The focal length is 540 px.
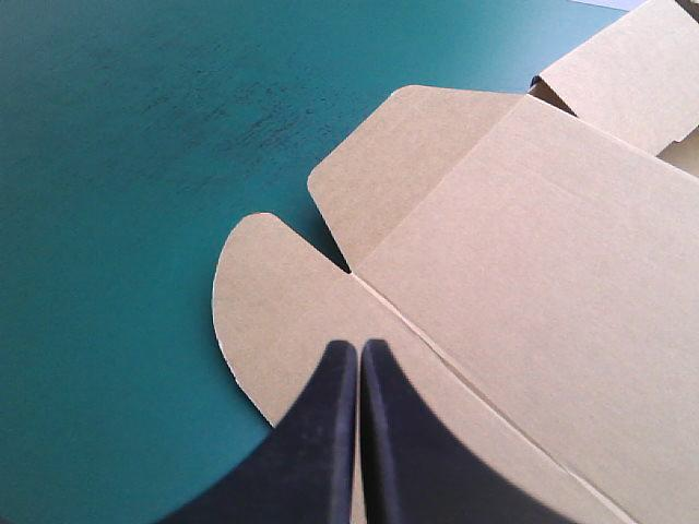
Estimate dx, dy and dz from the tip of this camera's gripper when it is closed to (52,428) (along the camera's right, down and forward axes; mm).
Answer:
(-177, 82, 202)

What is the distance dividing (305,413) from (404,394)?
1.8 cm

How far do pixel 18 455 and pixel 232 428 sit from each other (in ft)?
0.403

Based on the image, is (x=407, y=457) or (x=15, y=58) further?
(x=15, y=58)

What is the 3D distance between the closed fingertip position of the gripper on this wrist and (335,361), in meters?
0.019

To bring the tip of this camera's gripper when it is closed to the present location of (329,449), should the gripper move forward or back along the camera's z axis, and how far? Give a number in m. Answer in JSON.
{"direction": "back", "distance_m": 0.046}

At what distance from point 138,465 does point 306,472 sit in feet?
0.928

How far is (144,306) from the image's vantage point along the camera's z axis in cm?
37.8

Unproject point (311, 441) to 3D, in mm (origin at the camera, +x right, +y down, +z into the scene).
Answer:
(-5, 30, 79)

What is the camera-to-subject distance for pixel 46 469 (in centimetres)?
30.9

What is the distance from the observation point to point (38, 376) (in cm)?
34.6

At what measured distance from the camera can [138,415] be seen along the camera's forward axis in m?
0.328

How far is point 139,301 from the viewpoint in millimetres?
380

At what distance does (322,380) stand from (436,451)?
0.028 meters

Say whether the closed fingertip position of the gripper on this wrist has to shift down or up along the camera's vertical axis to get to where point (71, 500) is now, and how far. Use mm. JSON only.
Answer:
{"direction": "down", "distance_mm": 113}

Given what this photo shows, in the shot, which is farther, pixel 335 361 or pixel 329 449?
pixel 335 361

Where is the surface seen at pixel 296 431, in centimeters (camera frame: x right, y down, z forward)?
(-0.8, 2.9, 8.2)

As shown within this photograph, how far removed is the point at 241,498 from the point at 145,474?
0.282 meters

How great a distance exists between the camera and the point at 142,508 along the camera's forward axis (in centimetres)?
29.5

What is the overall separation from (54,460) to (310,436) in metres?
0.300

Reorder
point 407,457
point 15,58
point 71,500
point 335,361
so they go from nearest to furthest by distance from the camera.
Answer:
1. point 407,457
2. point 335,361
3. point 71,500
4. point 15,58

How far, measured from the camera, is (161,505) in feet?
0.971

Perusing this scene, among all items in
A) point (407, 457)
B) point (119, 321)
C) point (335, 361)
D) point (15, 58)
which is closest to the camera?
point (407, 457)

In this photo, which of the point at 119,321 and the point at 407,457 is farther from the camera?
the point at 119,321

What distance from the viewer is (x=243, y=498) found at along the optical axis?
0.211 feet

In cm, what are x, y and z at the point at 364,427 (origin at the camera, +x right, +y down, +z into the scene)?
(0.3, 3.5, 10.0)

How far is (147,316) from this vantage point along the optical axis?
372 millimetres
